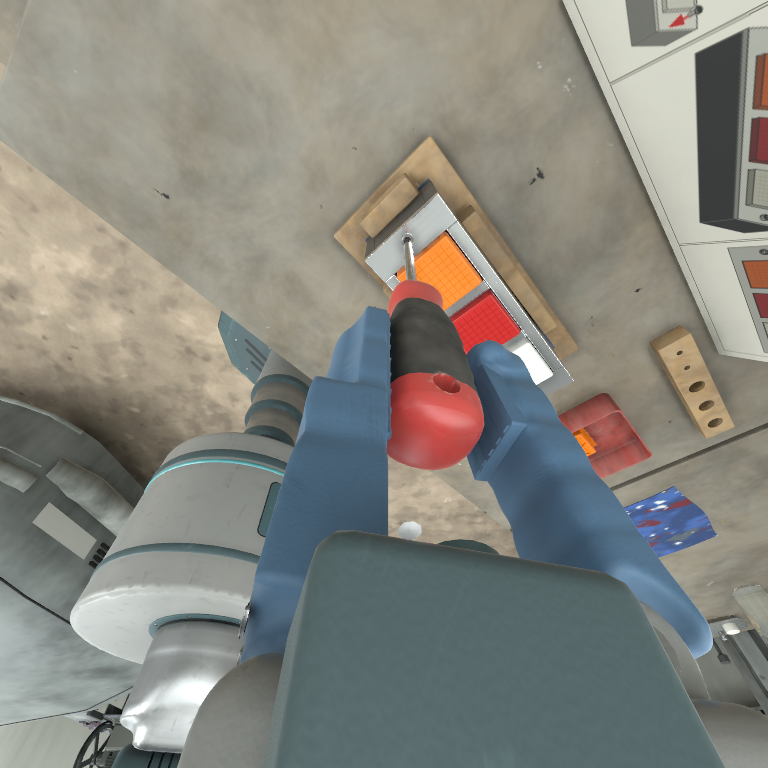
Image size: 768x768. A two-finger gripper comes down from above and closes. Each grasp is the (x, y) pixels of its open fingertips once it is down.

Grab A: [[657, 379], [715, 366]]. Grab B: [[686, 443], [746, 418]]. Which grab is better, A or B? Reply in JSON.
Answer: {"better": "A", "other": "misses"}

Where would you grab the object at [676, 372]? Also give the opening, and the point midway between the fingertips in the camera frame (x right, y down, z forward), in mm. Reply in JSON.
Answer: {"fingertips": [[666, 396], [717, 371]], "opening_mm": 55, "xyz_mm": [360, 0, 430]}

